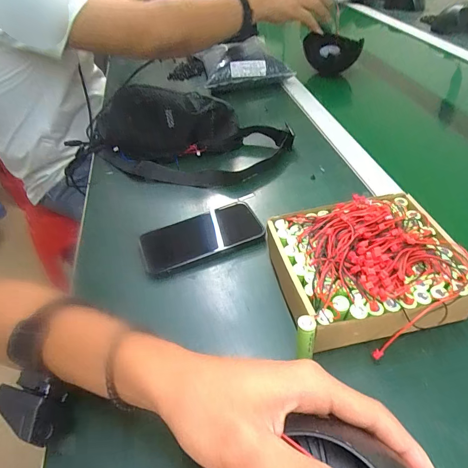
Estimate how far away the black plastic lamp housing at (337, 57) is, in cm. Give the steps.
Edges: (302, 46), (363, 46)
Actual size ≈ 13.9 cm
Size in the image = 363 - 302 = 61 px
Focal length ≈ 340 px
Distance from the camera = focal length · actual size / size in the image = 340 · 13.9 / 61 = 77.5 cm
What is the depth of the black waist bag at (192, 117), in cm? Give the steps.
Edges: (98, 117), (289, 150)
Actual size ≈ 30.3 cm
Size in the image = √((289 - 98)² + (150 - 117)²) = 194 px
Distance from the camera = focal length · actual size / size in the image = 340 · 30.3 / 194 = 53.1 cm
